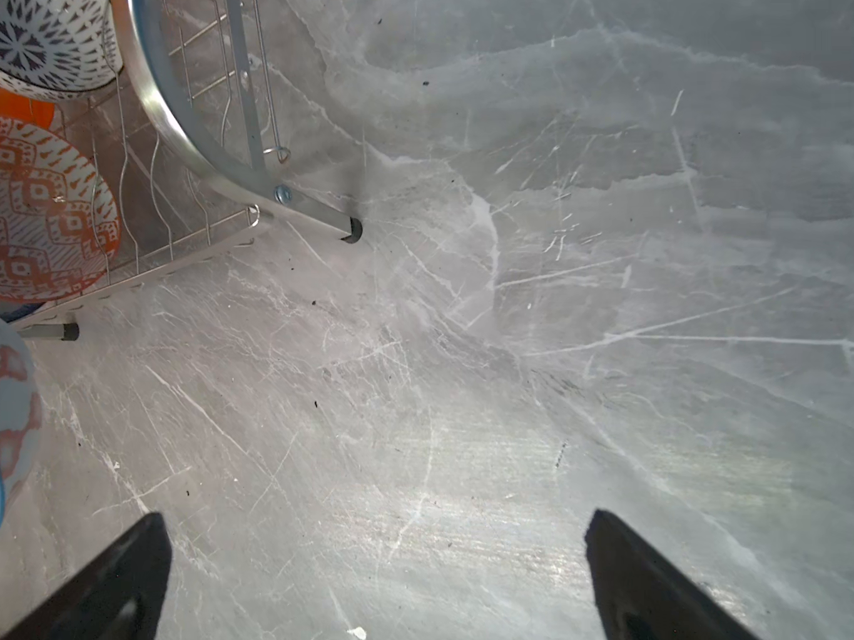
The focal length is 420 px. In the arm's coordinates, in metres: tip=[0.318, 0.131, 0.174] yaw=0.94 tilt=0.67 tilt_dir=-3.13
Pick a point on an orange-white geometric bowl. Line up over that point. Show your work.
Orange-white geometric bowl: at (5, 203)
Where the gripper would land: (495, 404)
Offset right in the image ≈ -0.325 m
Offset up in the image ≈ 0.126 m
Image right, in the arm's axes = (cos(yaw), sin(yaw)) = (cos(0.94), sin(0.94)) = (0.590, 0.808)
Image up, in the arm's axes = (-sin(yaw), cos(yaw)) = (-0.808, 0.590)
Move = offset right · image right + offset up · image up = -0.325 · (0.590, 0.808) + 0.126 · (-0.808, 0.590) = (-0.294, -0.188) m
Target = tip + move = (0.318, 0.131) + (-0.294, -0.188) = (0.024, -0.057) m
Length of the move = √((-0.294)² + (-0.188)²) = 0.349 m
Lined up already (within 0.02 m)? 0.349 ≥ 0.02, so no
